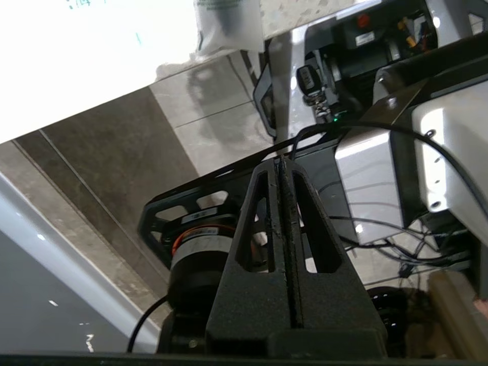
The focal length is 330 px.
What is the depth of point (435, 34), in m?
0.685
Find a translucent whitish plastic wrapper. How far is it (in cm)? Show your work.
Pixel: (229, 19)
Endpoints: (198, 28), (261, 24)
Size in pixels = √((261 - 198)² + (28 - 24)²) = 63 px
Physical size ≈ 3.5 cm
Distance from the camera = focal length · physical size / size in pixels = 330 · 3.5 / 63 = 18.3 cm
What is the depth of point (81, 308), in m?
0.689
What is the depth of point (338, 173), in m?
0.325
